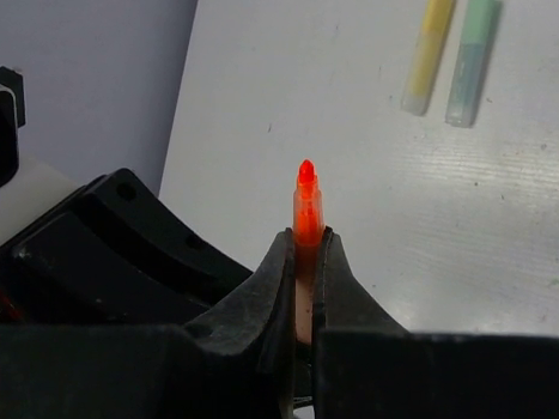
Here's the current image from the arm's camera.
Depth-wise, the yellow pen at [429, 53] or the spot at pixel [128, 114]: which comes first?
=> the yellow pen at [429, 53]
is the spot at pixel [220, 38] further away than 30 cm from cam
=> yes
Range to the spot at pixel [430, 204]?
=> roughly 43.0 cm
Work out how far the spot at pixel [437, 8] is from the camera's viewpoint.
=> roughly 42.1 cm
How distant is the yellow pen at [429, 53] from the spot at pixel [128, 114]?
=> roughly 49.1 cm
